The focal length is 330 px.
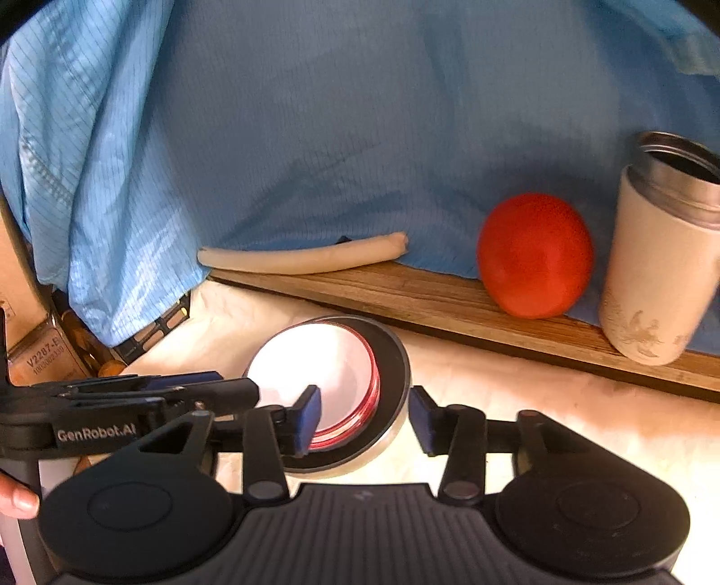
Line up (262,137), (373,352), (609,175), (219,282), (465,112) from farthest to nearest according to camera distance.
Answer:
1. (219,282)
2. (262,137)
3. (373,352)
4. (465,112)
5. (609,175)

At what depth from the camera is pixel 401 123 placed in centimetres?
20.2

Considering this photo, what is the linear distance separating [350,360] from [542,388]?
5.21 inches

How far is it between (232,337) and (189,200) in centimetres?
15.7

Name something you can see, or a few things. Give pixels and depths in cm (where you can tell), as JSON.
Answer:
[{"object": "wooden ledge", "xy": [450, 297], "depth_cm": 21.3}, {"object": "cardboard box", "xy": [41, 356]}, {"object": "white roll", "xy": [302, 259], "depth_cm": 26.8}, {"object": "metal-rimmed bowl", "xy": [397, 356], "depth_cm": 21.4}, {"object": "white tumbler", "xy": [662, 270]}, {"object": "red ball", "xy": [536, 257], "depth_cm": 15.1}]

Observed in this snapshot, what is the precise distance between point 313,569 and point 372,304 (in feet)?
0.664

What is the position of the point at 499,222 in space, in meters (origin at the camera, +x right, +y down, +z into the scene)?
(0.073, -0.049, 0.165)

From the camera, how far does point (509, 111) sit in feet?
0.452

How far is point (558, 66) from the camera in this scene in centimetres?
10.0

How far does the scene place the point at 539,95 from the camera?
0.391ft

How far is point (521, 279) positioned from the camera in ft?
0.527

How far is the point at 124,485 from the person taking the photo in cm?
4.7

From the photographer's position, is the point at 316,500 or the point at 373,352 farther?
the point at 373,352

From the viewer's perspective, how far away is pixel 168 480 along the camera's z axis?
5.2 centimetres

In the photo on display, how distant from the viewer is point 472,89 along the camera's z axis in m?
0.141

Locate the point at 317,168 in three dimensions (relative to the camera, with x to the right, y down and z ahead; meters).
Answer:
(-0.040, -0.122, 0.260)

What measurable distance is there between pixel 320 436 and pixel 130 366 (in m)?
0.279

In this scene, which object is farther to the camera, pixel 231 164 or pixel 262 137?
pixel 231 164
